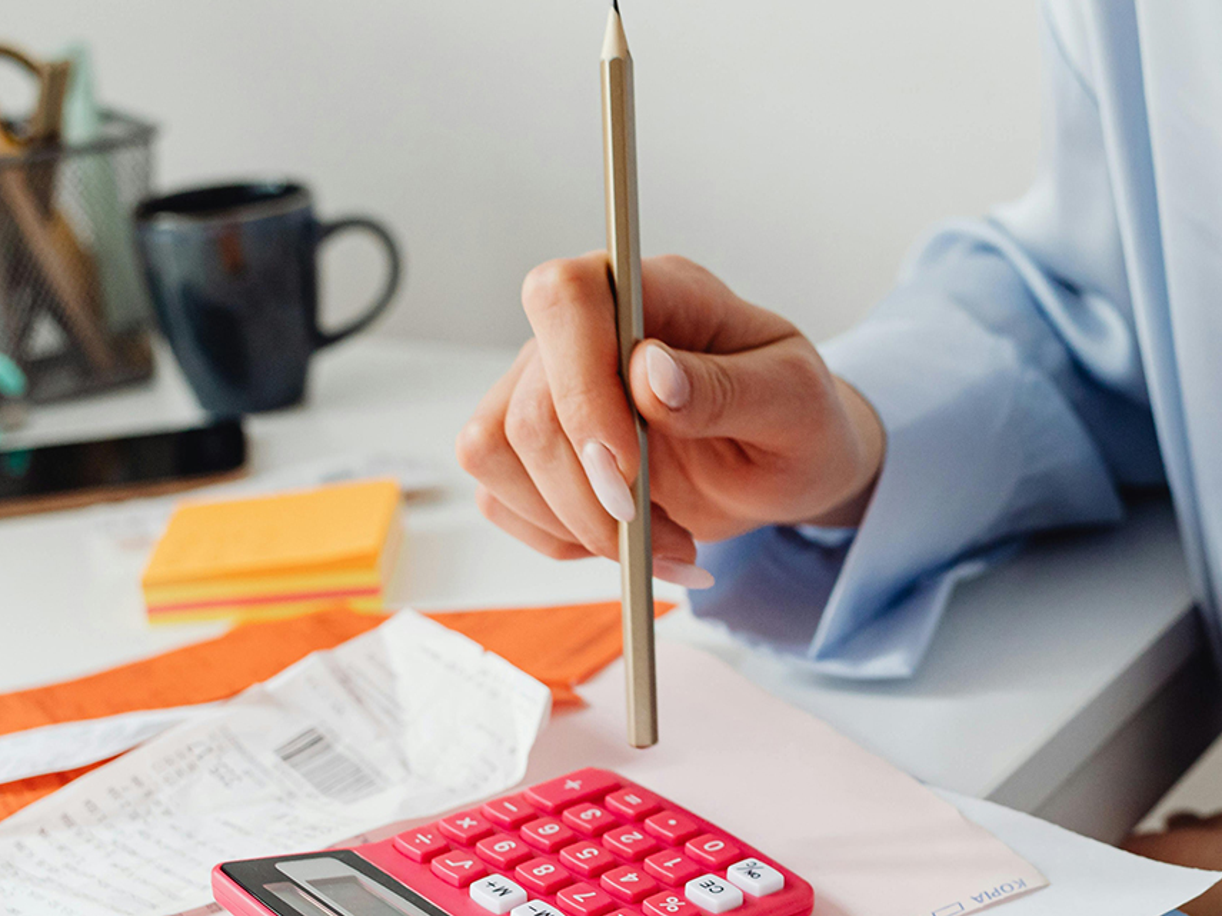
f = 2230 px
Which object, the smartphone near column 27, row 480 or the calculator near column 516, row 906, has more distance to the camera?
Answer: The smartphone.
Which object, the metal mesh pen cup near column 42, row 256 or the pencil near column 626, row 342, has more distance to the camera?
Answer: The metal mesh pen cup.
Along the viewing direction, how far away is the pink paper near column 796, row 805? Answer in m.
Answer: 0.500 metres.
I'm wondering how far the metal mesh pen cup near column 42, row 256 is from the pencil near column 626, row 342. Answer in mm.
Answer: 409 millimetres.
